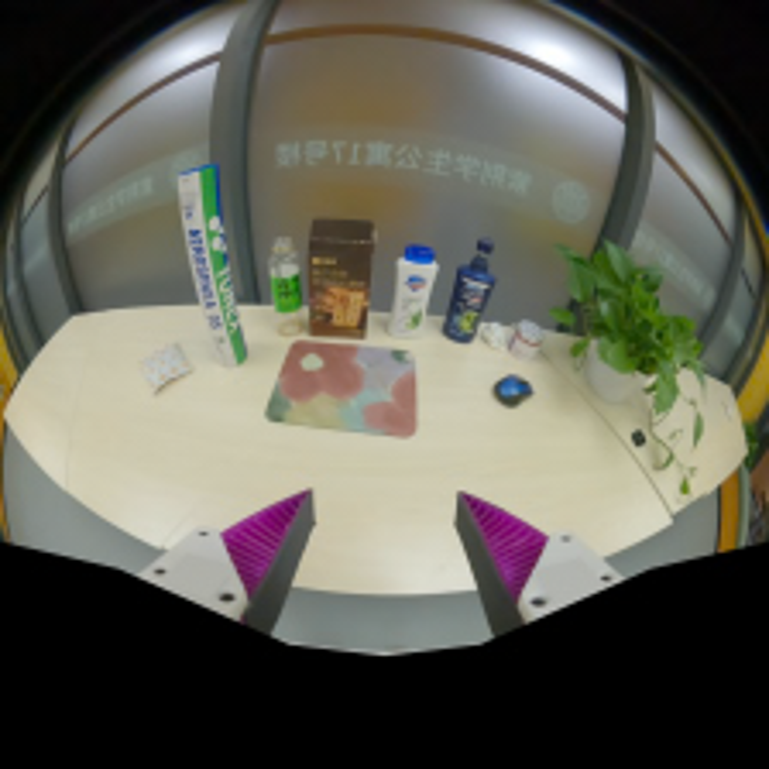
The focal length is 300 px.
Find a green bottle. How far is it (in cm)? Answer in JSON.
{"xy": [286, 283], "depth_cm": 52.6}
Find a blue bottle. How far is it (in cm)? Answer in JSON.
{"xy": [472, 269], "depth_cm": 54.6}
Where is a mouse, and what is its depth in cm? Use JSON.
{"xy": [509, 393], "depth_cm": 53.2}
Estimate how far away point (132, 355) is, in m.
0.53
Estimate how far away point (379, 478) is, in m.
0.43
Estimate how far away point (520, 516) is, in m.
0.40
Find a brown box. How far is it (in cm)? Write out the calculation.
Position in the image: (341, 276)
Edges: (310, 279), (369, 279)
Apparent size = 369 - 310 = 59 px
Physical size ~ 10.8 cm
Depth = focal length * physical size / apparent size = 300 * 10.8 / 59 = 54.9 cm
